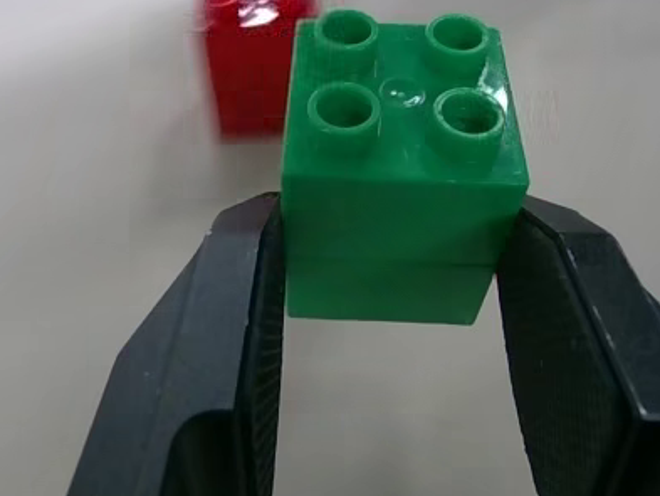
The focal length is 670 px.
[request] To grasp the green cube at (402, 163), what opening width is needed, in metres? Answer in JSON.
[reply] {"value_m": 0.032}
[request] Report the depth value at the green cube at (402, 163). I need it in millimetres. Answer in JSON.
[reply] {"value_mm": 88}
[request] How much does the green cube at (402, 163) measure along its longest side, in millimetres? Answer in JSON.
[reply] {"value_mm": 47}
